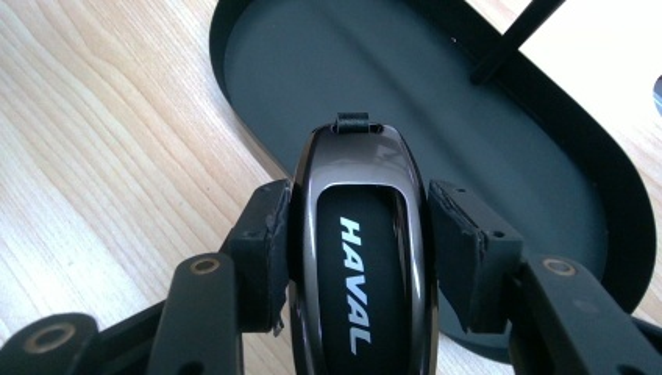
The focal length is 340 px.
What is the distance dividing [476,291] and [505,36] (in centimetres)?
17.8

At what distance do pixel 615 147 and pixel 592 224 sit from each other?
5.0cm

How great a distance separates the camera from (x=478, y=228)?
0.232 ft

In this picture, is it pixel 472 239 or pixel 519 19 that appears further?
pixel 519 19

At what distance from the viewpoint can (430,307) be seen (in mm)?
83

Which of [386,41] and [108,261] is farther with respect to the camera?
[386,41]

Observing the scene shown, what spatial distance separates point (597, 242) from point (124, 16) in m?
0.347

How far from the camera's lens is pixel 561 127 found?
21.7cm

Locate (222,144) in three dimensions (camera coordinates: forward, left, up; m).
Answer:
(0.216, 0.069, 0.027)

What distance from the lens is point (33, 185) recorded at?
0.677 feet

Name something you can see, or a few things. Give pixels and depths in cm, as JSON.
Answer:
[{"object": "oval black tray", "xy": [623, 203], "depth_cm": 20.8}, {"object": "glossy key fob", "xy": [359, 235], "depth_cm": 8.4}]

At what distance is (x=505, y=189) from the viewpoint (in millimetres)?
217

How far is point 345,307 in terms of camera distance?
0.267 feet

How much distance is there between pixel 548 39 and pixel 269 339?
27.6cm

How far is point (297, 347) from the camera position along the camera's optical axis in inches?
3.29

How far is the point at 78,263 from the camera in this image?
0.198 meters

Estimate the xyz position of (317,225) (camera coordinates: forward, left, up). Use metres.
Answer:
(0.084, 0.003, -0.010)
